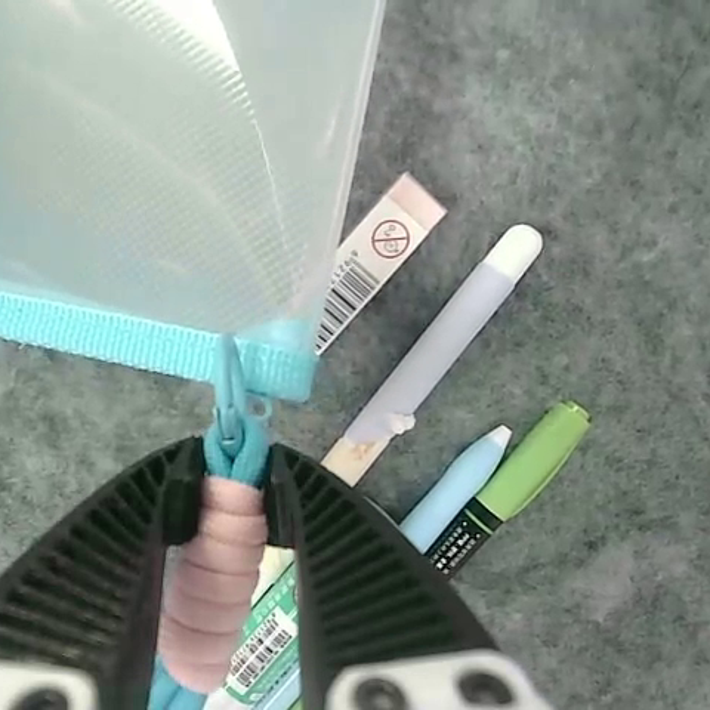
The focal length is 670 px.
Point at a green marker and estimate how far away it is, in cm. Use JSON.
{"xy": [548, 447], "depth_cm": 19.9}
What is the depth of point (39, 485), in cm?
20.2
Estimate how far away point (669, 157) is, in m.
0.191
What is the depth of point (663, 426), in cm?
20.6
